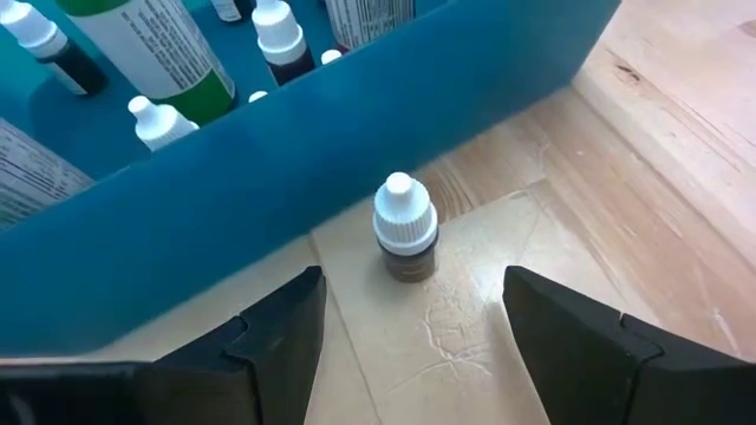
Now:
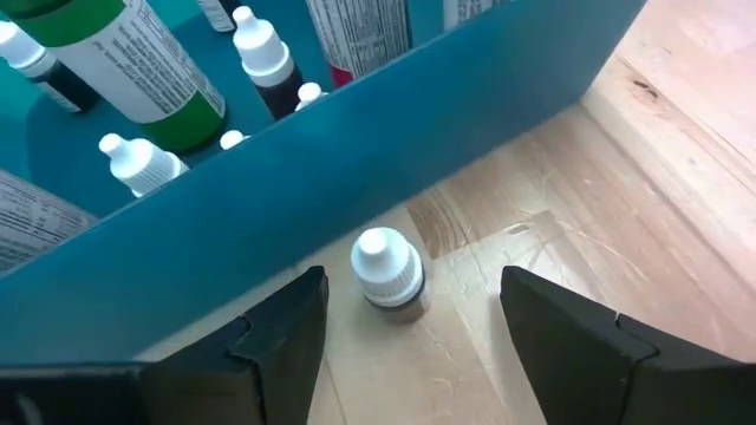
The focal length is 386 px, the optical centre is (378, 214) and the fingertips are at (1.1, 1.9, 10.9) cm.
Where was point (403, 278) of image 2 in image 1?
[422, 223]
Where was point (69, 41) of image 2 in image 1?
[98, 11]
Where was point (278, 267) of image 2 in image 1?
[291, 234]
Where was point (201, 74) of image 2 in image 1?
[214, 56]
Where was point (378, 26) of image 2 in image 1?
[389, 6]
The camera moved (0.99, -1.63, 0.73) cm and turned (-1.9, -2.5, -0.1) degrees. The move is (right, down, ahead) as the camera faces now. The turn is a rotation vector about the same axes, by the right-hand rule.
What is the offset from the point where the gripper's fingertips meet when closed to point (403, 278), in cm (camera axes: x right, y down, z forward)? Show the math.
In image 1: (422, 223)
Lens distortion: small
Without the rotation = (422, 223) rotated by (1.9, 2.5, 0.1) degrees = (439, 210)
Disparity in y = 210 - 278 = -68 px
Pixels from centre = 210 - 214 = -4 px
Depth = (focal length * move down - pixels from centre * move ahead) / disparity = (386 * (-1.63) - (-4) * 0.73) / (-68) = (-629.18 - (-2.92)) / (-68) = -626.26 / (-68) = 9.2 cm
Right of the camera = (x - centre x) * depth / focal length = (403 - 378) * 9.2 / 386 = 0.6 cm
Down from the camera = (y - centre y) * depth / focal length = (278 - 214) * 9.2 / 386 = 1.5 cm
Offset = (right, down, depth) - fingertips = (0.6, 1.5, 9.2) - (1.1, 1.9, 10.9) = (-0.5, -0.4, -1.7) cm
Between the fingers? yes
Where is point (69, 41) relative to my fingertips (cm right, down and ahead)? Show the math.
In image 1: (98, 11)
Lens distortion: small
Without the rotation = (98, 11) rotated by (1.9, 2.5, 0.1) degrees = (119, 0)
Disparity in x = 119 - 69 = 50 px
Pixels from centre = 119 - 378 = -259 px
Depth = (focal length * move right - pixels from centre * move ahead) / disparity = (386 * 0.99 - (-259) * 0.73) / 50 = (382.14 - (-189.07)) / 50 = 571.21 / 50 = 11.4 cm
Right of the camera: about -9.3 cm
Down from the camera: about -5.2 cm
Offset = (right, down, depth) - fingertips = (-9.3, -5.2, 11.4) - (1.1, 1.9, 10.9) = (-10.4, -7.1, 0.5) cm
Between the fingers? no
